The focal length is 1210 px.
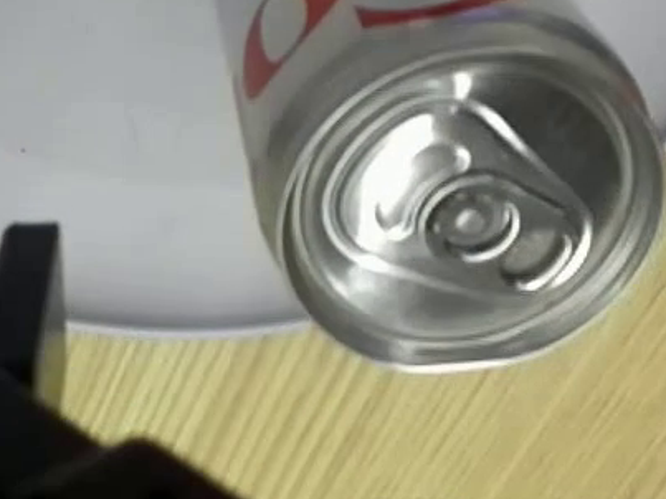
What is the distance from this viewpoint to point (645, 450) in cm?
35.8

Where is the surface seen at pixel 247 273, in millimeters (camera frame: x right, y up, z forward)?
(-21, -6, 296)

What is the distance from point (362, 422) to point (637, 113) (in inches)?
7.41

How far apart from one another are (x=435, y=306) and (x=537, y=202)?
21mm

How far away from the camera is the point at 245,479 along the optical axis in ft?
1.133

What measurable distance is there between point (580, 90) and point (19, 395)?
87 mm

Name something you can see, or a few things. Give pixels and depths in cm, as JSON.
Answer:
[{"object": "silver can", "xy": [481, 194], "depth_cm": 16.8}]

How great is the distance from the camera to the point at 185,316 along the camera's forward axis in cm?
29.6

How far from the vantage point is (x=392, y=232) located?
0.170 metres

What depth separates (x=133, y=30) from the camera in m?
0.258

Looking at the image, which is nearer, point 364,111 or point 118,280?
point 364,111

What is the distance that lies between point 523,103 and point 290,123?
3.1 centimetres

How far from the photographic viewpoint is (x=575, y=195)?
170 millimetres

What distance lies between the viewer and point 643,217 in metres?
0.174

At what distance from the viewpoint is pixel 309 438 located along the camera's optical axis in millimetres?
340

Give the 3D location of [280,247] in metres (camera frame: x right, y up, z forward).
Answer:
(-0.008, 0.000, 0.168)
